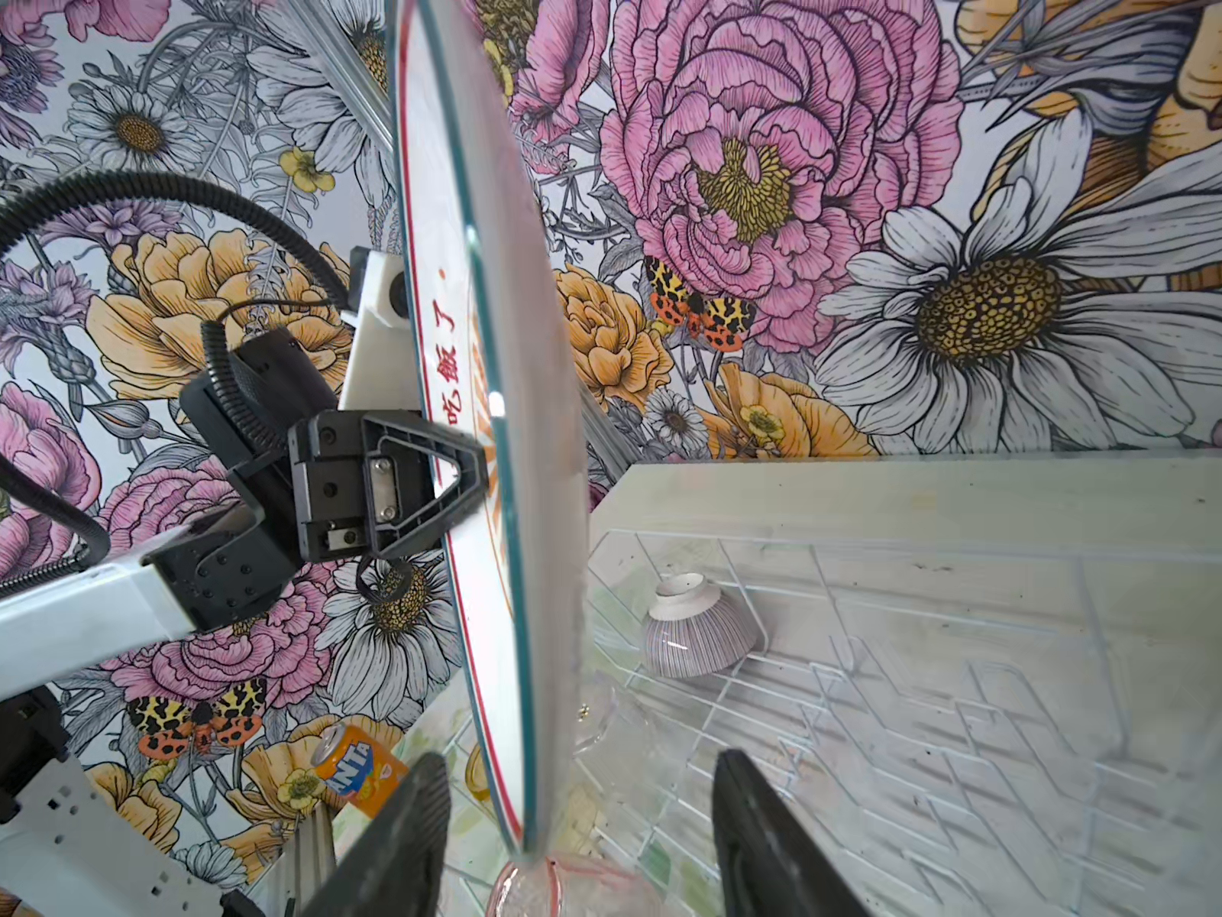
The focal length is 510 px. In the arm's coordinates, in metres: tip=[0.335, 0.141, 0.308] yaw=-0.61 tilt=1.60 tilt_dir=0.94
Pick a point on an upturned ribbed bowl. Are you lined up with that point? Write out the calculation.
Upturned ribbed bowl: pixel (698, 635)
Going straight down, the gripper lands: below the image
Offset right in the image ≈ -0.035 m
Offset up in the image ≈ 0.286 m
Image right, in the arm's axes = (cos(yaw), sin(yaw)) = (cos(-0.61), sin(-0.61)) = (0.820, -0.573)
Image up, in the arm's axes = (-sin(yaw), cos(yaw)) = (0.573, 0.820)
Move = offset right × image right + offset up × image up = -0.035 × (0.820, -0.573) + 0.286 × (0.573, 0.820) = (0.135, 0.255) m
Goal = tip + move = (0.335, 0.141) + (0.135, 0.255) = (0.470, 0.396) m
Distance to move = √(0.135² + 0.255²) = 0.289 m
Lined up (within 0.02 m)? 0.289 ≥ 0.02, so no
